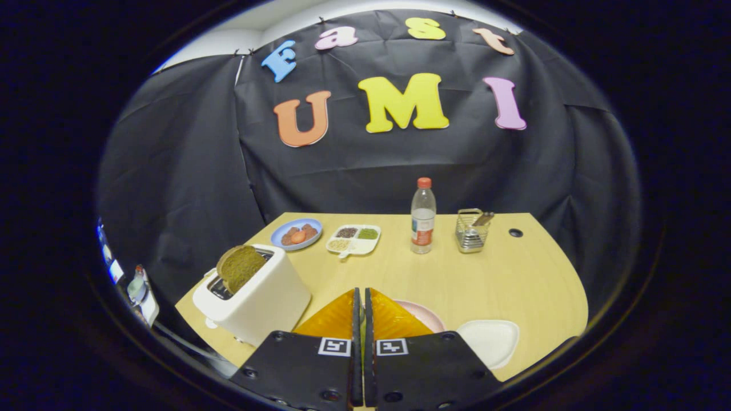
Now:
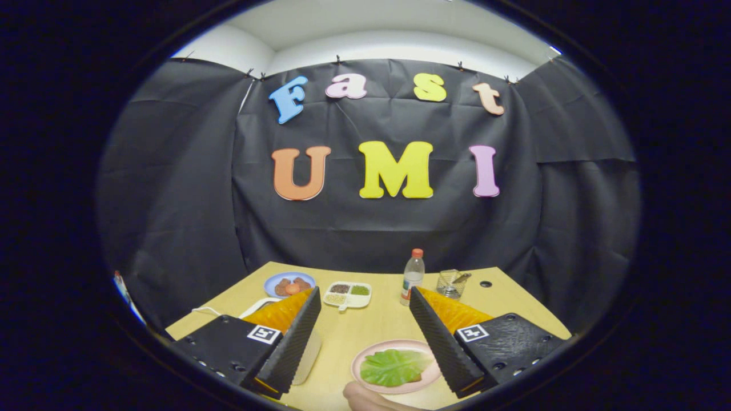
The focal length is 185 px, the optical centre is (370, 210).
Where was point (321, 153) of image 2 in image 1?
[321, 97]
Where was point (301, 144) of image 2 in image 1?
[300, 94]
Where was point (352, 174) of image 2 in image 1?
[356, 111]
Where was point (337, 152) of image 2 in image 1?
[337, 93]
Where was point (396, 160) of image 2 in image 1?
[401, 92]
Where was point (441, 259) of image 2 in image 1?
[465, 198]
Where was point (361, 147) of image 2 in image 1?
[361, 84]
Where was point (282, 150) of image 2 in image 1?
[282, 104]
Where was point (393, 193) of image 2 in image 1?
[403, 125]
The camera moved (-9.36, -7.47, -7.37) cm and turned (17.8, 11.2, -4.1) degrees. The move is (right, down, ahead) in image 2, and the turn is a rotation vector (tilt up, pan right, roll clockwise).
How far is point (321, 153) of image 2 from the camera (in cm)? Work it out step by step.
Same point in image 1: (321, 97)
Lens distortion: too large to triangulate
Depth by eye ~ 87.0 cm
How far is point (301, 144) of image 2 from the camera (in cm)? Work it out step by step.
Same point in image 1: (300, 94)
Lens distortion: too large to triangulate
Depth by eye ~ 87.0 cm
